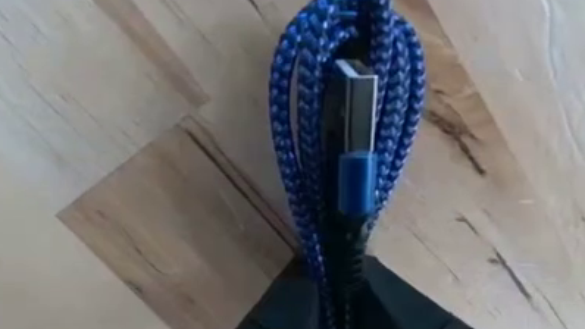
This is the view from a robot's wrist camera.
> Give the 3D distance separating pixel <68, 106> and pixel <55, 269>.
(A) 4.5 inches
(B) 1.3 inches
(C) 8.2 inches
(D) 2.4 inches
B
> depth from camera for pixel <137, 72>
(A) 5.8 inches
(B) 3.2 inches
B
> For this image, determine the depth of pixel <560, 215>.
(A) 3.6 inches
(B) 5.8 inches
A
